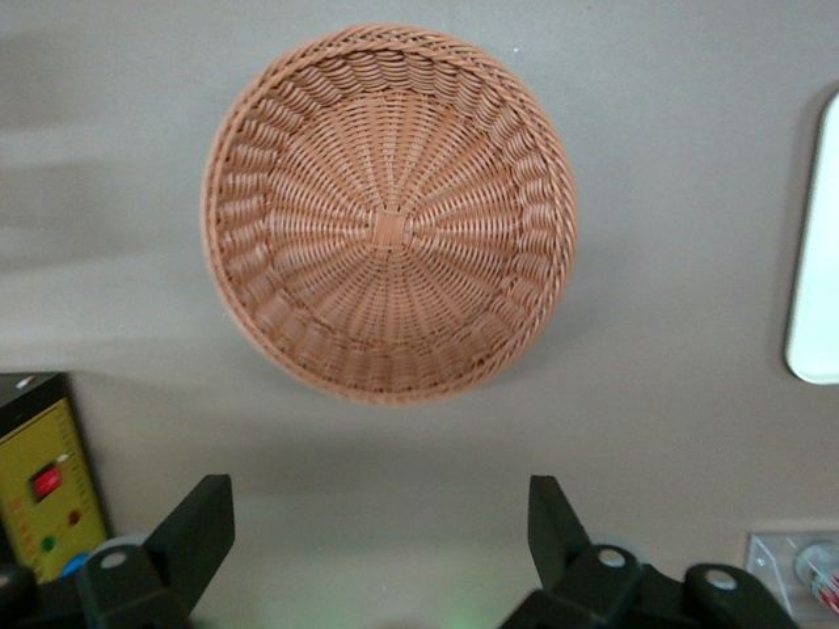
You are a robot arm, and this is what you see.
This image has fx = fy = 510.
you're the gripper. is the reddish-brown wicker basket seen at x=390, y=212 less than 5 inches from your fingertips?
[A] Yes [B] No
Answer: B
